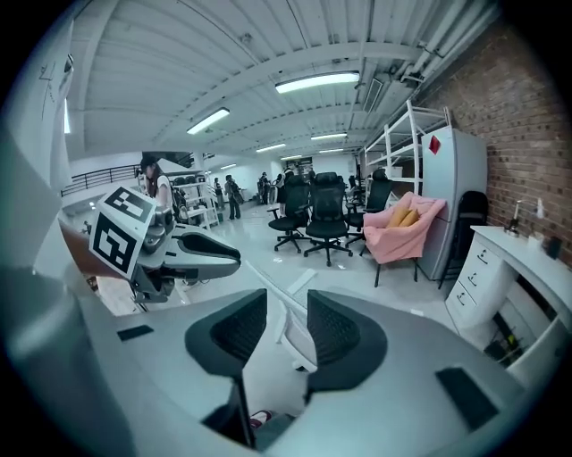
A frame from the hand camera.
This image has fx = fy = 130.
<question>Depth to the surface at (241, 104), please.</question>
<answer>229.6cm from the camera.</answer>
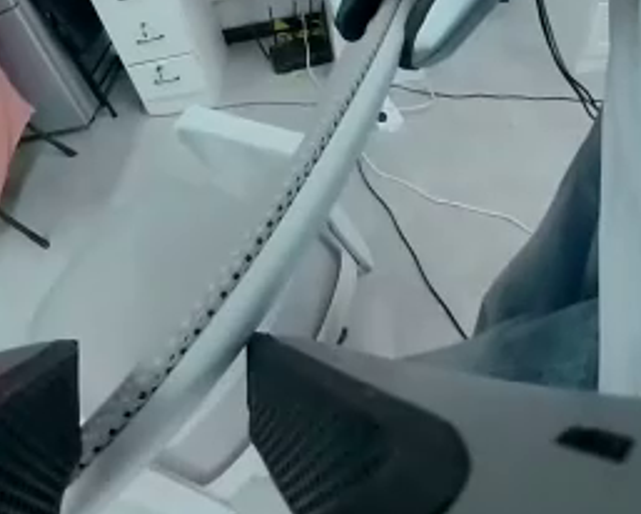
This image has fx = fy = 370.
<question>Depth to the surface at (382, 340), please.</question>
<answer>99.8cm from the camera.</answer>
